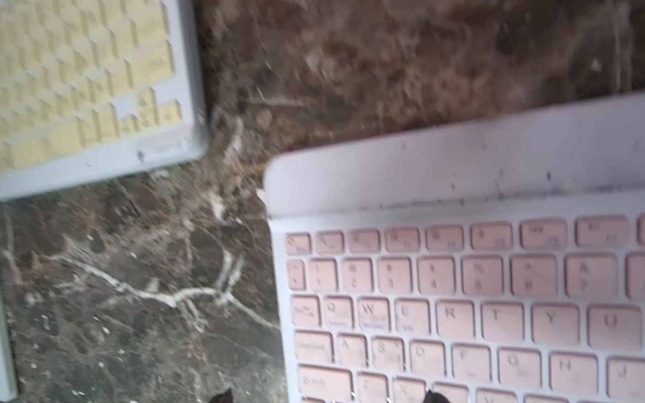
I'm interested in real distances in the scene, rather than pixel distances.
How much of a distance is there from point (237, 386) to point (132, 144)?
0.143 m

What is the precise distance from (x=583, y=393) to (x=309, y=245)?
12.0 cm

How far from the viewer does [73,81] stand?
202mm

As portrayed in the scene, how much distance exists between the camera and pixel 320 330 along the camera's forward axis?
152mm

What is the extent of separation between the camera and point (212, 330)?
0.597ft

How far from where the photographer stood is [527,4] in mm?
117

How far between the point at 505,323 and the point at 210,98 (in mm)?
173

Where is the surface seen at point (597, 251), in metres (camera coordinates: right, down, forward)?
(0.097, 0.017, 0.108)

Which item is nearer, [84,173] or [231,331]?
[231,331]

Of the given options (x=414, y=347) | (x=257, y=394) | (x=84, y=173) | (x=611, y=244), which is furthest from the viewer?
(x=84, y=173)

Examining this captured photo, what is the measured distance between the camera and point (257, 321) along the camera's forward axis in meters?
0.169

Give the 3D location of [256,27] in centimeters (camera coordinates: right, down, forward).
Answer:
(-3.2, -7.9, 16.1)

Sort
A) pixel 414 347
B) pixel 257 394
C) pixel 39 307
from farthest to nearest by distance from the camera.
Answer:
pixel 39 307 → pixel 257 394 → pixel 414 347

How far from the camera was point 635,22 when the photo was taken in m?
0.105

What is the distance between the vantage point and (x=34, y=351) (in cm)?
26.6

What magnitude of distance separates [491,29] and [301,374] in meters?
0.164

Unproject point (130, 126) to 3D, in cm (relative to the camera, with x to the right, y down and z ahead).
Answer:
(-10.7, -3.8, 17.8)

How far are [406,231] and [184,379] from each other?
16.9cm

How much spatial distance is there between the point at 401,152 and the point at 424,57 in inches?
1.43

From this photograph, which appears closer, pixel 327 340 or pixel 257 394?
pixel 327 340

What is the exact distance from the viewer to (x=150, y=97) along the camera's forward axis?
0.556 ft

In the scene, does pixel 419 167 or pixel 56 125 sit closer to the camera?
pixel 419 167

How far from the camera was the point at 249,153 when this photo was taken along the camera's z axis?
0.545 ft
